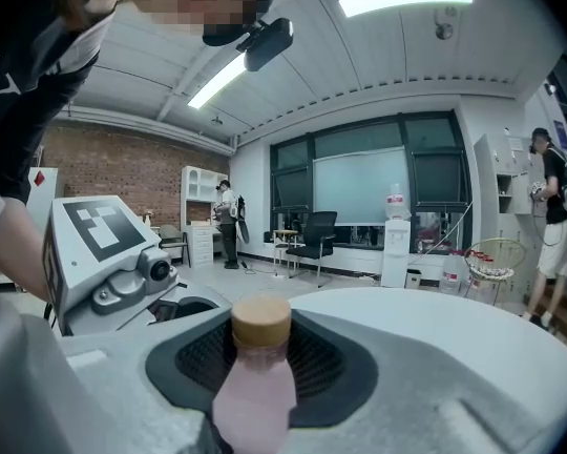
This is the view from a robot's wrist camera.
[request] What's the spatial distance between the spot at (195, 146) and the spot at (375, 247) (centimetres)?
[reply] 405.3 cm
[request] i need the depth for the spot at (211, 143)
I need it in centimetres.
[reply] 294.7 cm
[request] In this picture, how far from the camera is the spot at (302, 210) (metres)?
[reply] 3.097 m
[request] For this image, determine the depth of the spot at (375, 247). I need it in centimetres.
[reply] 239.1 cm
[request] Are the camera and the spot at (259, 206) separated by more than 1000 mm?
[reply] yes
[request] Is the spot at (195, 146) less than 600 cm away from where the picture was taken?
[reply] yes
